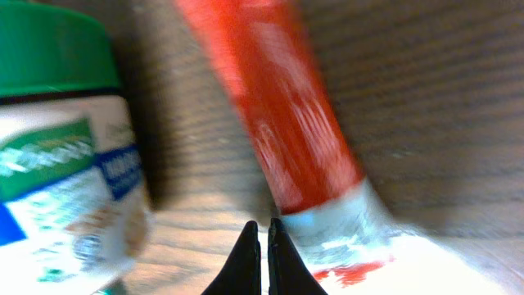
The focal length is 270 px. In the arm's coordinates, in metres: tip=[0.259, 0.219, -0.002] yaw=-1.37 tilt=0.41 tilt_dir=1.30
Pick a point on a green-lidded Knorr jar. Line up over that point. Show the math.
Green-lidded Knorr jar: at (75, 218)
Where the gripper would land: (268, 229)
Gap right in the picture ≈ -0.041 m
Gap up in the picture ≈ 0.020 m
Picture right, in the arm's axes = (cos(yaw), sin(yaw)) = (cos(-1.37), sin(-1.37)) = (0.199, -0.980)
Picture up, in the arm's axes = (-sin(yaw), cos(yaw)) = (0.980, 0.199)
Move = gap right × picture right + gap up × picture up = -0.041 × (0.199, -0.980) + 0.020 × (0.980, 0.199) = (0.011, 0.044) m
New position = tip + move = (0.259, 0.219) + (0.011, 0.044) = (0.270, 0.263) m
Distance to move = √(0.011² + 0.044²) = 0.045 m
Lined up before the move (within 0.02 m)? 0.045 ≥ 0.02, so no
